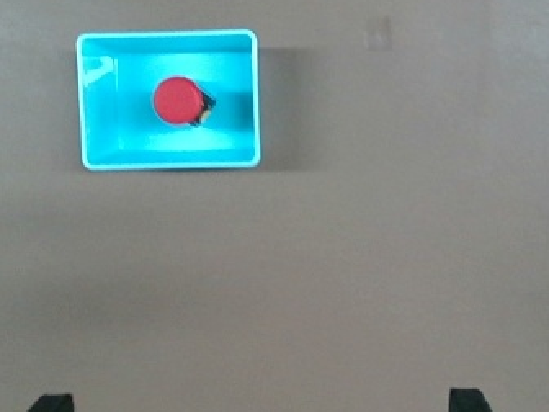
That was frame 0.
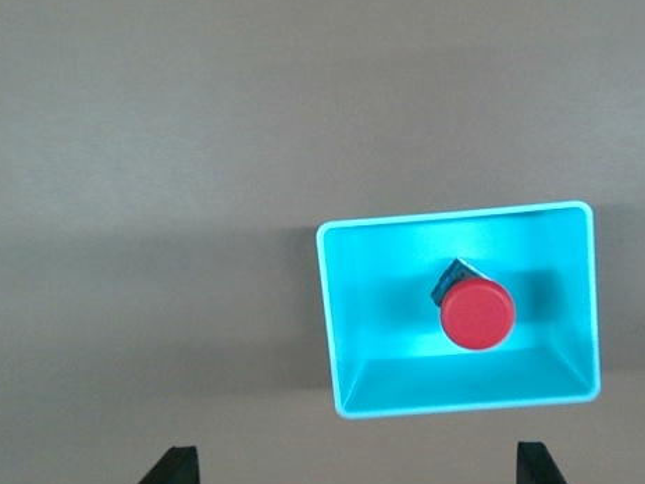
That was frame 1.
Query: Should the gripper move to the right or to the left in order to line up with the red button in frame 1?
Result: right
